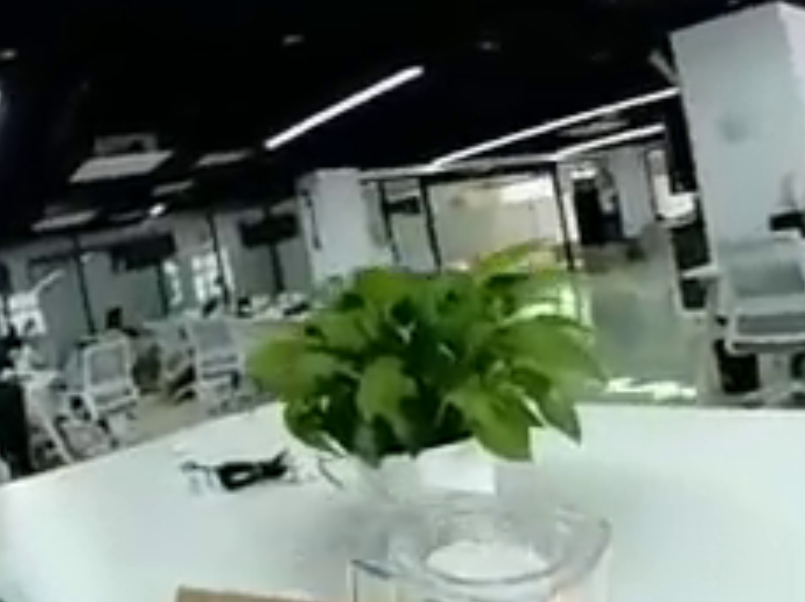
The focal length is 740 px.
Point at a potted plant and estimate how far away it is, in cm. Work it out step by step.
Pixel: (421, 362)
Edge pixels: (273, 392), (588, 343)
Apparent size = √((588 − 273)² + (392 − 343)²) = 319 px
Physical size ≈ 34.2 cm
Depth = focal length × physical size / apparent size = 740 × 34.2 / 319 = 79.3 cm
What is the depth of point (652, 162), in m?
5.765
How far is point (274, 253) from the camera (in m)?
6.063
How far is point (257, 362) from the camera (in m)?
0.788
